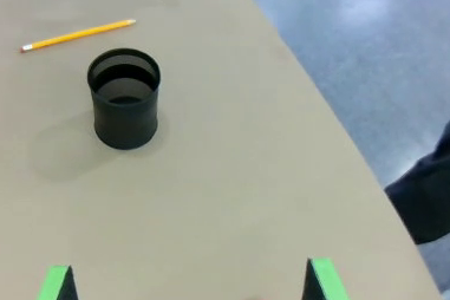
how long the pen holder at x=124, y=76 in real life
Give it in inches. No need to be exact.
5 inches
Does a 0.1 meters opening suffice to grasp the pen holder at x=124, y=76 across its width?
yes
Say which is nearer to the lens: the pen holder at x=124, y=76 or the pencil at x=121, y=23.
the pen holder
